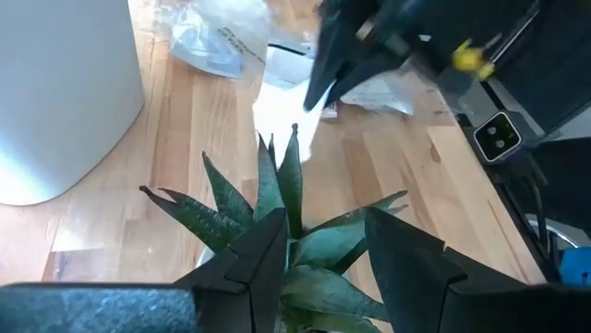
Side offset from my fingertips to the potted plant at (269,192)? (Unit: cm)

2.4 centimetres left.

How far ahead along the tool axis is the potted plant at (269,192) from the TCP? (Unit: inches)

1.3 inches.

